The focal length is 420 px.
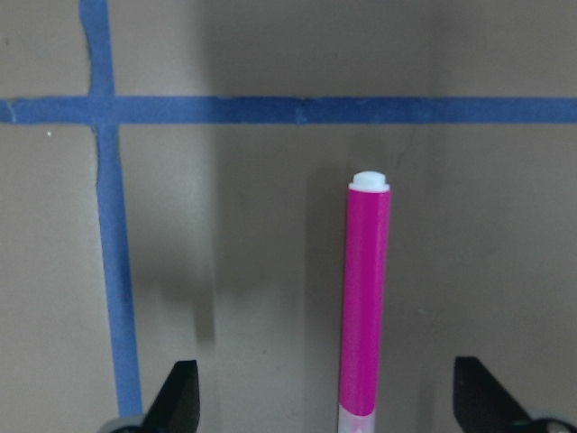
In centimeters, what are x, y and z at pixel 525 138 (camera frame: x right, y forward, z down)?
(9.1, 16.2, -3.1)

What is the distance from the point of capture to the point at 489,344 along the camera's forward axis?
182 millimetres

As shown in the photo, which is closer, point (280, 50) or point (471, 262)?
point (280, 50)

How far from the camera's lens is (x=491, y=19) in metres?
0.151

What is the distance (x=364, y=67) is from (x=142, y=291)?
0.396ft

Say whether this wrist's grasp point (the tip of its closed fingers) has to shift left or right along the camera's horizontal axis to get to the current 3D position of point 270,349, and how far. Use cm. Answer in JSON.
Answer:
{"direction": "left", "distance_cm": 2.1}

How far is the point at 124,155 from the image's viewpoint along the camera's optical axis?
0.502 feet

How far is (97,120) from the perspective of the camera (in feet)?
0.491

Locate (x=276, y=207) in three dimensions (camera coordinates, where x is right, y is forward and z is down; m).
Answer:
(-0.006, 0.163, -0.004)

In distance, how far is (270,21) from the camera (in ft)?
0.481

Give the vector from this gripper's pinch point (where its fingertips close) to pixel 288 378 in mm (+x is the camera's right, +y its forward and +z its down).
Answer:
(-13, 18, 11)

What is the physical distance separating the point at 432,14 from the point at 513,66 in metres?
0.036

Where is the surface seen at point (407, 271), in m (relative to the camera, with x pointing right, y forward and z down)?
(0.048, 0.171, 0.022)

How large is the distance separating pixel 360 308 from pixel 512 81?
104 millimetres

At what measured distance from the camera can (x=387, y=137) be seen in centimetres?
15.9

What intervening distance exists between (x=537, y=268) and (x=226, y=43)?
6.05 inches

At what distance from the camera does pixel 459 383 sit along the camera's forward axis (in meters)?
0.141

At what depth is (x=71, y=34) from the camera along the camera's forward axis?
14.3 cm

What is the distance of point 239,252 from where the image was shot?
0.165 metres

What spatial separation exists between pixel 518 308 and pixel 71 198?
187mm

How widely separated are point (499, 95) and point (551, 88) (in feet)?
0.066

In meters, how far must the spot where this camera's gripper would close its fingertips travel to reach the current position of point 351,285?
0.033

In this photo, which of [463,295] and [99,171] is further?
[463,295]

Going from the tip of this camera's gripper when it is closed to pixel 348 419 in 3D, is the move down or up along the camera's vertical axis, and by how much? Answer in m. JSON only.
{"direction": "down", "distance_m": 0.029}
